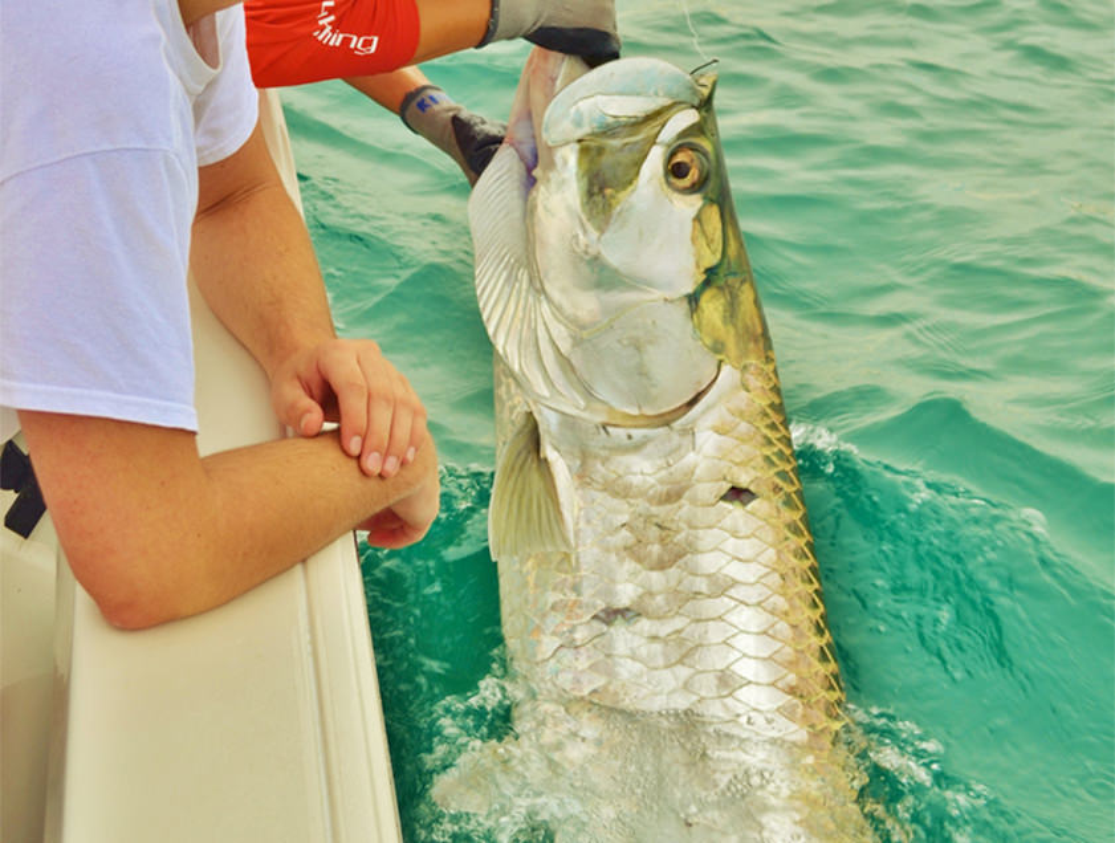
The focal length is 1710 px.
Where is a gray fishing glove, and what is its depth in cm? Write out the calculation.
Pixel: (452, 129)
Opposite edges: (406, 96), (491, 157)
Span in pixels = √((491 - 406)² + (157 - 96)²) = 105 px
Actual span ≈ 10.0 cm
Distance = focal length × actual span / span in pixels = 1710 × 10.0 / 105 = 162.9 cm
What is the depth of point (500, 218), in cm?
111.0
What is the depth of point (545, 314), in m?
1.039
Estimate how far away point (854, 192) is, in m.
1.798
